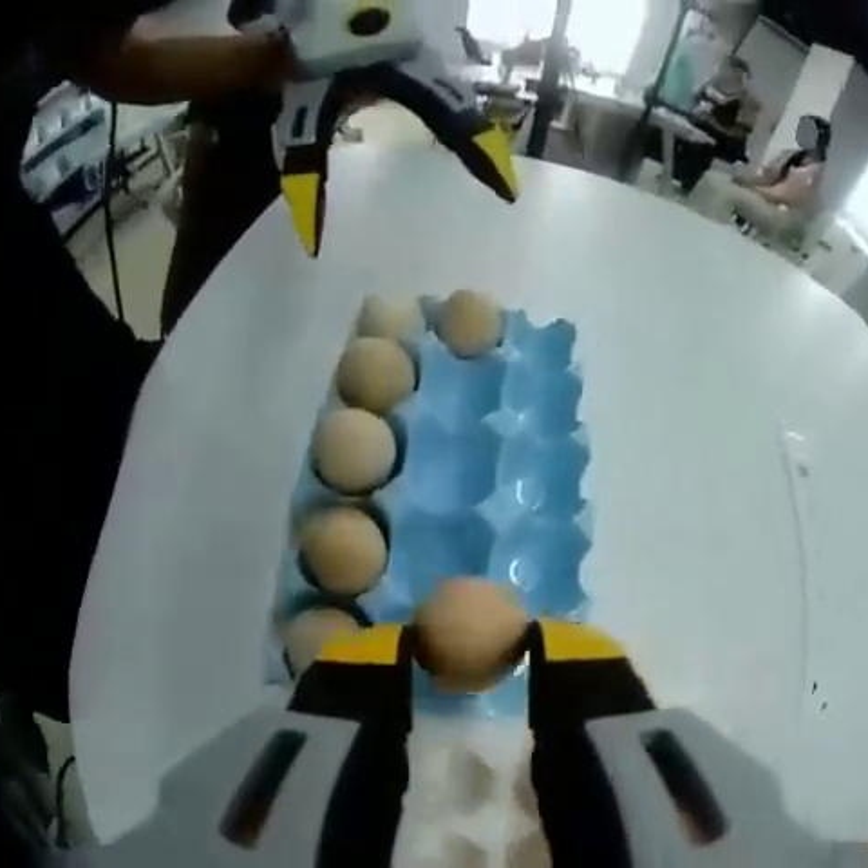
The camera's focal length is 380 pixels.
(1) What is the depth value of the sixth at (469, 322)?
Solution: around 22.0 centimetres
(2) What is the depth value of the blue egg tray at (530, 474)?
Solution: around 20.3 centimetres
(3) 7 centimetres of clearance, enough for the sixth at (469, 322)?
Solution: yep
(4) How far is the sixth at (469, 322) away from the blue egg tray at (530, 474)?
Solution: around 9.7 centimetres
